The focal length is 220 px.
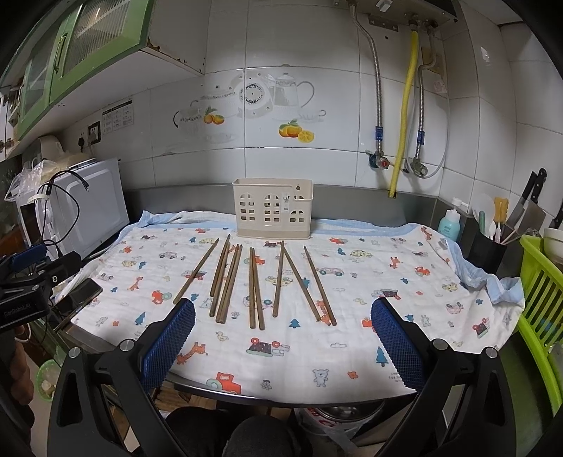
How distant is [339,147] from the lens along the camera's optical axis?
22.70 inches

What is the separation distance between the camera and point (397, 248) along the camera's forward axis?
517 millimetres

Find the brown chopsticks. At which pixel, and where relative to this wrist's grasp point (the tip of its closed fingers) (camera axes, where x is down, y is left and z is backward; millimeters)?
(257, 288), offset (53, 44, -256)

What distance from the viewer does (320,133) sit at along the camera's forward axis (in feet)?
1.846

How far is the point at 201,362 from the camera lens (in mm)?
245

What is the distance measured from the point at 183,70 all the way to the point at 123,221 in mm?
524

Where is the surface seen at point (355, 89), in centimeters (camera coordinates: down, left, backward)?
(-43.2, -21.6, -48.9)

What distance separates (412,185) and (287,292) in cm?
55.1

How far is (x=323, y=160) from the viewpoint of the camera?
1.966ft

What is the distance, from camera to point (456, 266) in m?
0.408

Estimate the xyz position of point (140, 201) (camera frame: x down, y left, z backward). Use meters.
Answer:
(-0.137, 0.509, -0.656)

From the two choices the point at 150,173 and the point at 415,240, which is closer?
the point at 415,240

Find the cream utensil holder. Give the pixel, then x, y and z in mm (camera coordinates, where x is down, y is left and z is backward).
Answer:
[273,207], at (-76, 19, -521)

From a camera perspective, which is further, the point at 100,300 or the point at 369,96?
the point at 369,96

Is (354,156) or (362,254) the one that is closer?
(362,254)

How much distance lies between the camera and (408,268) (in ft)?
1.435

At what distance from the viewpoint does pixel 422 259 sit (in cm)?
46.5

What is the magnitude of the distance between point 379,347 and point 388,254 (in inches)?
11.10

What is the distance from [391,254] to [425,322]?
224mm

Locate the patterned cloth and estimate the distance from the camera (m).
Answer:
[352, 352], 0.263 m
